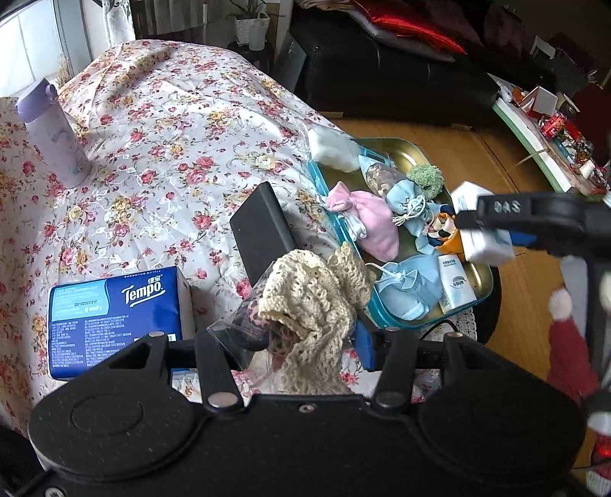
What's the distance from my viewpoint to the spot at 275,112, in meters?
around 0.472m
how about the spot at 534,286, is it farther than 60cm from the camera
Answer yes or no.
yes
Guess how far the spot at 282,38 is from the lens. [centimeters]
around 96.6cm
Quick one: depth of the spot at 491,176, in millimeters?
around 1112mm
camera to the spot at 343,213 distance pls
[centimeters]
around 31.7cm
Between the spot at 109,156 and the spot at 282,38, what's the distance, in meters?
around 0.979m
